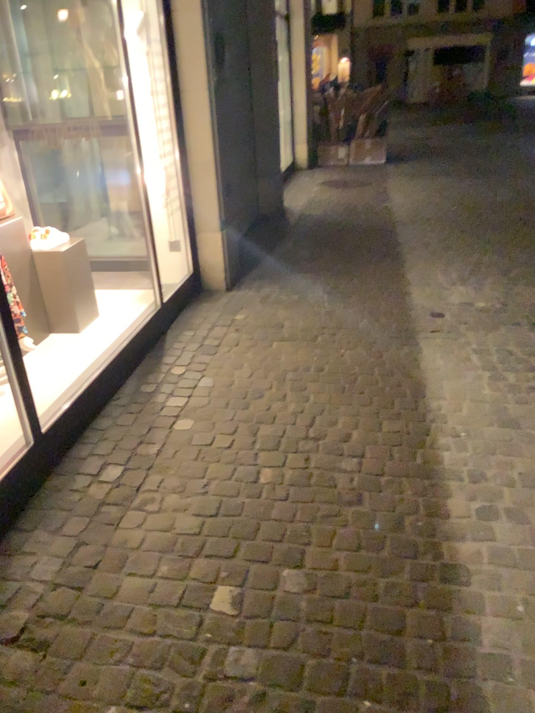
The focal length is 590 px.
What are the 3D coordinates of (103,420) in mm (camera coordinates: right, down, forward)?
(-728, 321, 2631)

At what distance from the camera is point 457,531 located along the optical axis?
1942 millimetres

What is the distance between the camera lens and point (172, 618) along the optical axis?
1.67 meters

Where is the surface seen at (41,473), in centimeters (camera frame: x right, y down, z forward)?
(-86, 48, 225)

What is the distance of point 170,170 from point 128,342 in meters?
1.49

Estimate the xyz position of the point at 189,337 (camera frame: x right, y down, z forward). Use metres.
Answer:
(-0.45, -0.07, 3.47)

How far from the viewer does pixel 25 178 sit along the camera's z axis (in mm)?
4367

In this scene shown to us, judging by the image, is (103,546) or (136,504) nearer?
(103,546)

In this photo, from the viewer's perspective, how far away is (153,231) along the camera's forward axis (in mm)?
3465

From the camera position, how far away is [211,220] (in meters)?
4.05

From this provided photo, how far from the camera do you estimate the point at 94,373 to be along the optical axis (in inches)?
114

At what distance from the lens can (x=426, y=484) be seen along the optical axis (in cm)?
217

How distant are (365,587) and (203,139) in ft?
10.0

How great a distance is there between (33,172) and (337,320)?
8.43 feet

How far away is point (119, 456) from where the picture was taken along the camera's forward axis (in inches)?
94.1

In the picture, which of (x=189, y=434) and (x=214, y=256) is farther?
(x=214, y=256)

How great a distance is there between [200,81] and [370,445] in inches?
103

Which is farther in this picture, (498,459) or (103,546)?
(498,459)

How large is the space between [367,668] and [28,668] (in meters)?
0.89

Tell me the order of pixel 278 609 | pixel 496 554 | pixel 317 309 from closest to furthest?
pixel 278 609, pixel 496 554, pixel 317 309

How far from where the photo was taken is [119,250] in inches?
187

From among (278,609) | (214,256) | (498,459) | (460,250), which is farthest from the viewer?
(460,250)

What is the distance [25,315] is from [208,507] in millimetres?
1720
